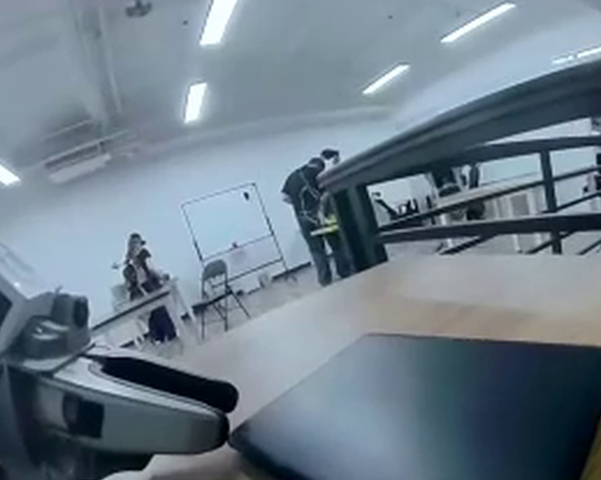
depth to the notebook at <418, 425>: 0.158 meters.
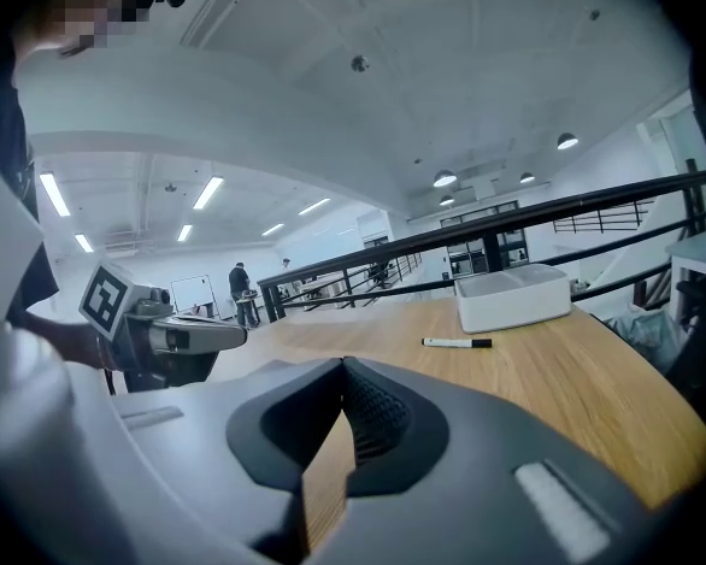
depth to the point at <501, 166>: 4.542 meters.
